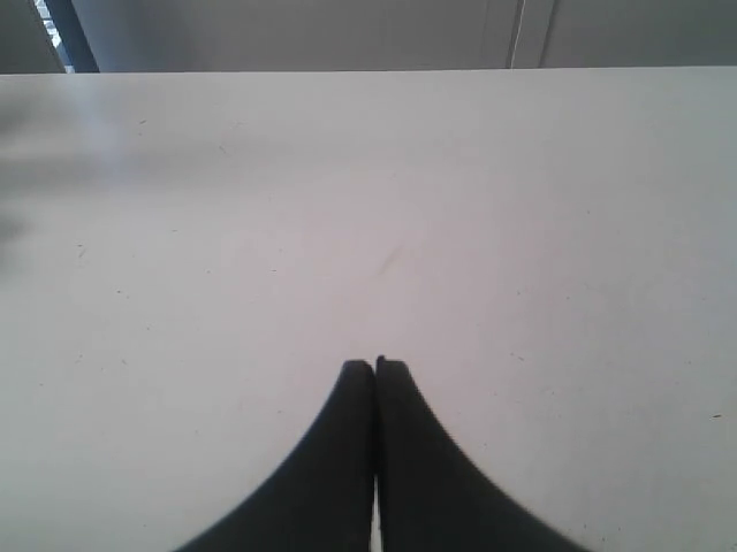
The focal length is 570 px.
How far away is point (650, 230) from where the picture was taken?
0.510 m

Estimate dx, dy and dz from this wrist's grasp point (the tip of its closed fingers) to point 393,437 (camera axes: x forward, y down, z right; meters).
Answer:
(-0.035, -0.004, 0.002)

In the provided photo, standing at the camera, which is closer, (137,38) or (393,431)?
(393,431)

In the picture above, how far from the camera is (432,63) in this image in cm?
114.1

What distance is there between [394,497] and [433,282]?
1.308ft

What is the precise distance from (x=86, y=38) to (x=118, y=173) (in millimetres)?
634

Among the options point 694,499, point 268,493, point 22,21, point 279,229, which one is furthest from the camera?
point 22,21

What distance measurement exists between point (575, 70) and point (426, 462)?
722mm

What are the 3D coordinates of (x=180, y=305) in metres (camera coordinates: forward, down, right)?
(0.452, 0.044, -0.148)

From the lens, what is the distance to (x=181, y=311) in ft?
1.467

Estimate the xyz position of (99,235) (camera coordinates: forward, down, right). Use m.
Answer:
(0.507, -0.014, -0.237)

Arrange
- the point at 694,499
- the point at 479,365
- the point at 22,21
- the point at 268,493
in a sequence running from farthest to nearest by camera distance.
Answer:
the point at 22,21 → the point at 479,365 → the point at 694,499 → the point at 268,493

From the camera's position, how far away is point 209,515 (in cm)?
34.0

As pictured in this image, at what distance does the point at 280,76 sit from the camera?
0.699 meters

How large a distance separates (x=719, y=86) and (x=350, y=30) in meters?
0.640

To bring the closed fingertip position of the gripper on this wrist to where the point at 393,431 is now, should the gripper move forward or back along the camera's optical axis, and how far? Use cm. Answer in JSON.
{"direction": "back", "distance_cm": 3.3}

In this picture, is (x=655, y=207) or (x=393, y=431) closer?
(x=393, y=431)

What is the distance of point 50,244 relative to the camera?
0.499 meters

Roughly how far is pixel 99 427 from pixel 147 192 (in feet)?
0.796

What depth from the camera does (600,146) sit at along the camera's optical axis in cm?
59.8

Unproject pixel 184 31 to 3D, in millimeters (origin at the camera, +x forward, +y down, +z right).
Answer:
(1054, -404, -335)

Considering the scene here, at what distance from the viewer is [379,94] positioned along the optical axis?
67.1 centimetres

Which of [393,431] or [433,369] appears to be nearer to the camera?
[393,431]

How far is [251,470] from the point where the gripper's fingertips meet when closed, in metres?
0.272

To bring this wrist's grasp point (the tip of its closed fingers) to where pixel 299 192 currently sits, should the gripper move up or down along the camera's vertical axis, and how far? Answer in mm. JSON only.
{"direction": "up", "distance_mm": 88}

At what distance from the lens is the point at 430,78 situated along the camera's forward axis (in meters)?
0.696

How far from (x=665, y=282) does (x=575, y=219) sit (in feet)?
0.305
